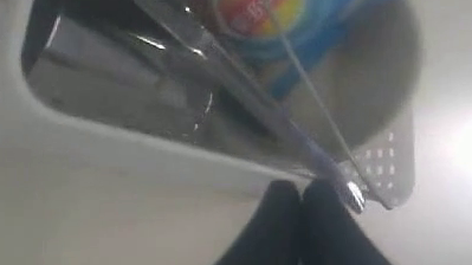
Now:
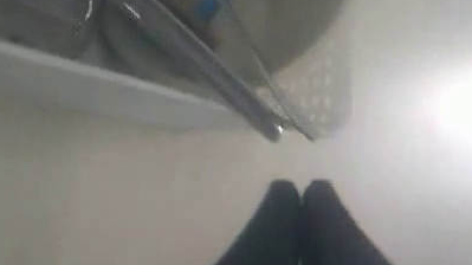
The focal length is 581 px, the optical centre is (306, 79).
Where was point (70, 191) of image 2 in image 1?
[171, 253]
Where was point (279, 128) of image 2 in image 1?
[361, 199]
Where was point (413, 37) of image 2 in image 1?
[443, 100]
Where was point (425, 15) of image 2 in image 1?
[453, 79]
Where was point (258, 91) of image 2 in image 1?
[344, 166]
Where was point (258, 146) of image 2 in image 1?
hidden
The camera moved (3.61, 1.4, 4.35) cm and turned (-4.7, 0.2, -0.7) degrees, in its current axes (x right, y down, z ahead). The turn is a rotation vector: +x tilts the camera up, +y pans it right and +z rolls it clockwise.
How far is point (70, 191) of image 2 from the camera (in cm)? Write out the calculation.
Match in image 1: (171, 253)
Lens distortion: small
With the camera's turn undone = (171, 253) rotated by (4.7, -0.2, 0.7) degrees = (170, 201)
Parallax in x = 170 - 70 = 100 px
Pixels from centre = 170 - 306 = -136 px
Depth = (focal length · move right - pixels from centre · move ahead) / parallax = (581 · 3.61 - (-136) · 4.35) / 100 = (2097.41 - (-591.6)) / 100 = 2689.01 / 100 = 26.9 cm
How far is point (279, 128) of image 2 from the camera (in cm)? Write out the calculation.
Match in image 1: (361, 199)
Lens distortion: small
With the camera's turn undone = (361, 199) rotated by (4.7, -0.2, 0.7) degrees = (357, 151)
Parallax in x = 357 - 279 = 78 px
Pixels from centre = 357 - 306 = 51 px
Depth = (focal length · move right - pixels from centre · move ahead) / parallax = (581 · 3.61 - 51 · 4.35) / 78 = (2097.41 - 221.85) / 78 = 1875.56 / 78 = 24.0 cm
